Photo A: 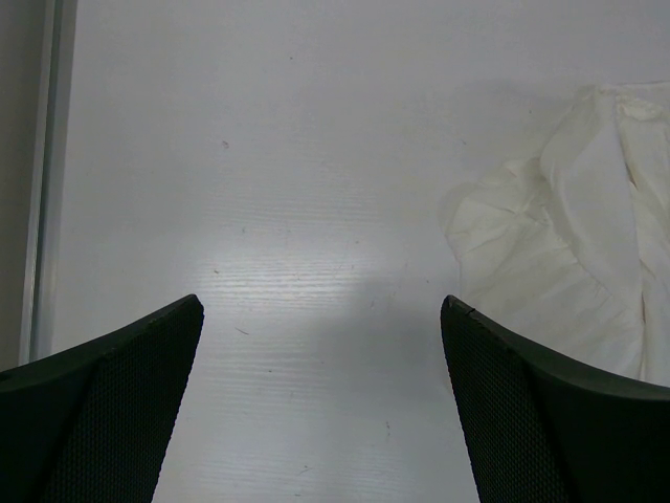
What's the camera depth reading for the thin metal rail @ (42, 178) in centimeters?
39 centimeters
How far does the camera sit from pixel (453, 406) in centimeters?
34 centimeters
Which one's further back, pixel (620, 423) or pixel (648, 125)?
pixel (648, 125)
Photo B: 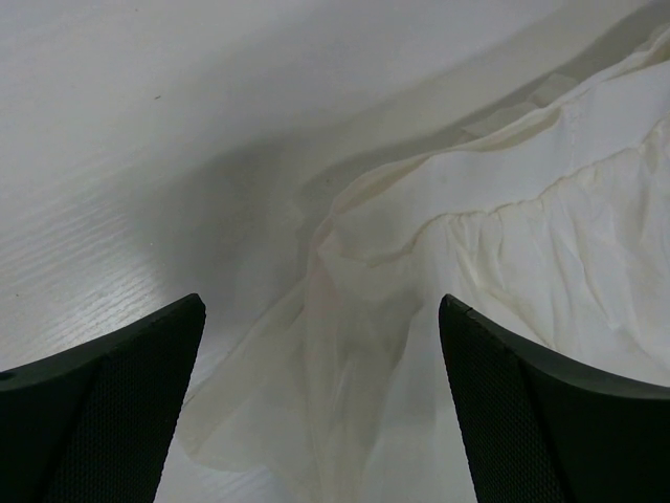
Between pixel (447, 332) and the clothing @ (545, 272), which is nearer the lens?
pixel (447, 332)
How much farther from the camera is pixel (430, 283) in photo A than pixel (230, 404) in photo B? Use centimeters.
15 centimeters
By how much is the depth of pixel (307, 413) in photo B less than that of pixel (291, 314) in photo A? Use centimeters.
14 centimeters
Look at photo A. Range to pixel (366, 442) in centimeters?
34 centimeters
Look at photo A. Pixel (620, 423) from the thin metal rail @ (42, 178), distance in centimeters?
48 centimeters
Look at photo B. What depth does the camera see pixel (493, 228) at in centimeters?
20 centimeters
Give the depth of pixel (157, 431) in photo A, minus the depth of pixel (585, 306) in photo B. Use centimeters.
-11 centimeters
